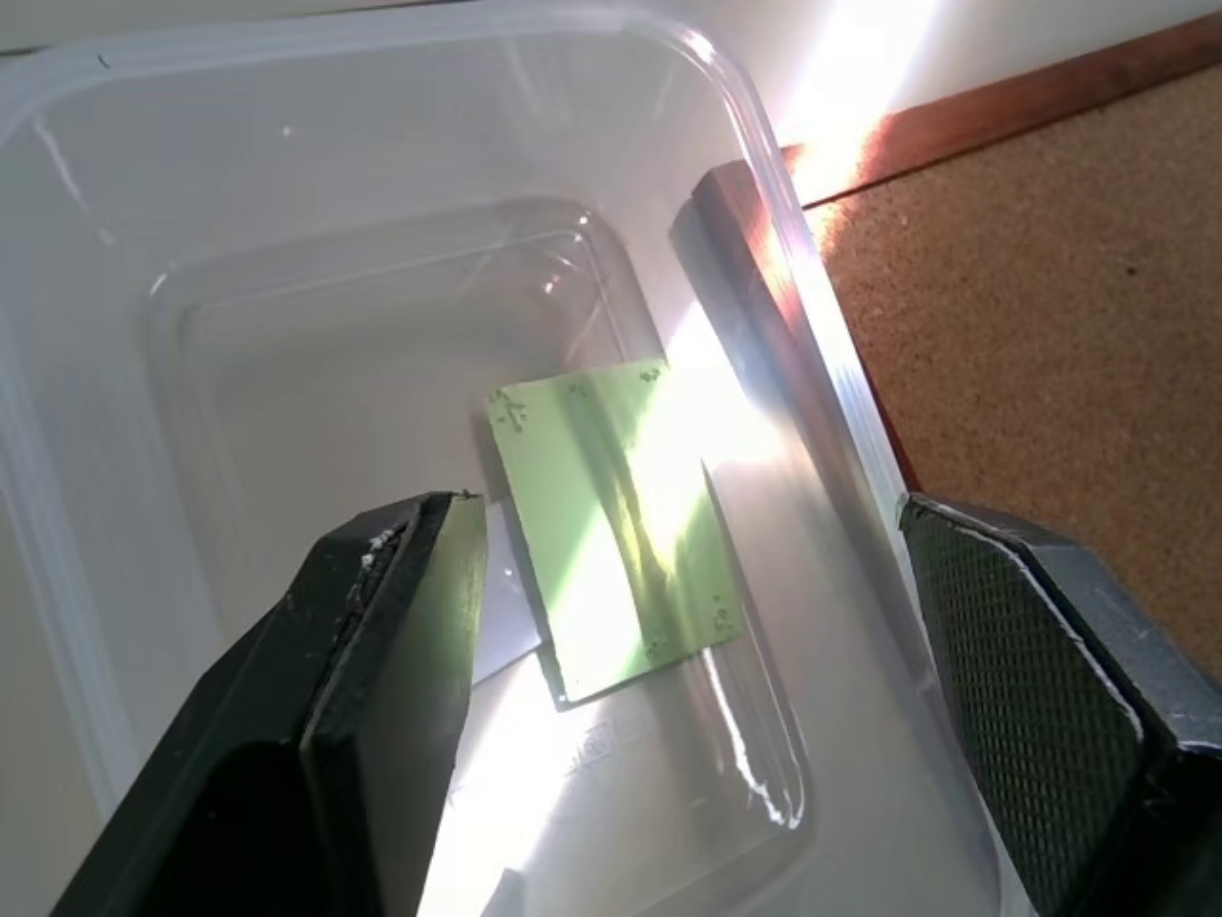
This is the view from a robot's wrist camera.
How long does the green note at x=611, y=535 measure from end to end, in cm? From one end to the other, the green note at x=611, y=535 is roughly 7.6 centimeters.
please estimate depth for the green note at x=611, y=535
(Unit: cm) The green note at x=611, y=535 lies at roughly 18.6 centimeters from the camera.
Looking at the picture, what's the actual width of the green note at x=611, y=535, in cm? The true width of the green note at x=611, y=535 is 5.0 centimeters.
